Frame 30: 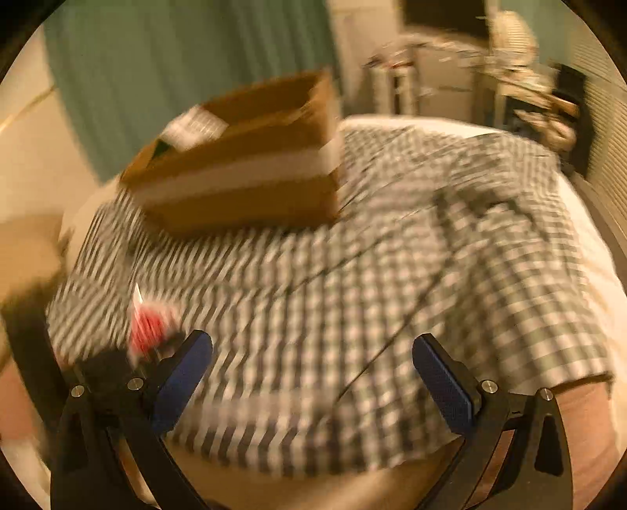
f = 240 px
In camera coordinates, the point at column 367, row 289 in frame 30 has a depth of 23.0 centimetres.
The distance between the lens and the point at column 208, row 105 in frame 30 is 34.6 centimetres.
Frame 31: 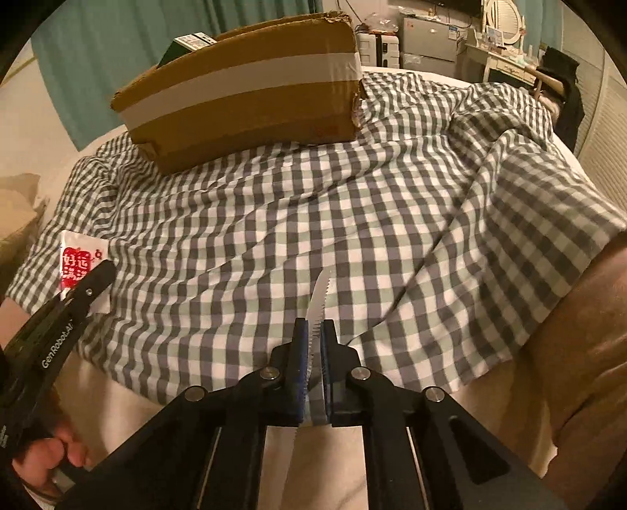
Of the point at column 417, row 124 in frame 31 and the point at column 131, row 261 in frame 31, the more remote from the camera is the point at column 417, row 124 in frame 31.
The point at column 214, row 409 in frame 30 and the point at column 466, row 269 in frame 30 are 25.8 centimetres apart.
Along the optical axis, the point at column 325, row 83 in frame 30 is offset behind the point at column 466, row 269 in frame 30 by 4.9 centimetres.
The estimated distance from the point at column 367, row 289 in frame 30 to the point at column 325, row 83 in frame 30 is 24.3 centimetres.
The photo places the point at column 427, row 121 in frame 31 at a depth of 24.9 centimetres.
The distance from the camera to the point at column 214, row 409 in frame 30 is 17.7 centimetres.
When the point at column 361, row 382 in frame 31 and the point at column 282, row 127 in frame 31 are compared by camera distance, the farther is the point at column 282, row 127 in frame 31.
